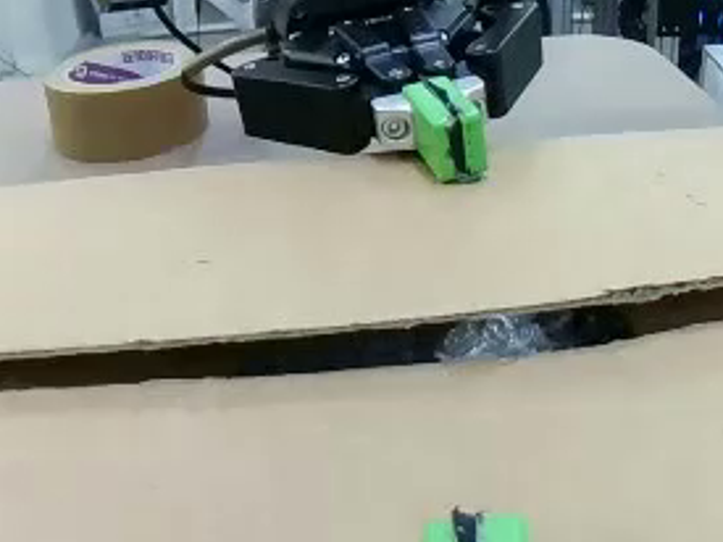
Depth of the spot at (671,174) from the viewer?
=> approximately 297mm
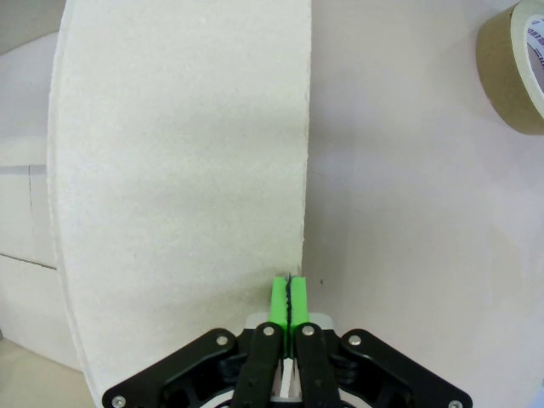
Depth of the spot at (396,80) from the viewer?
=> approximately 190mm
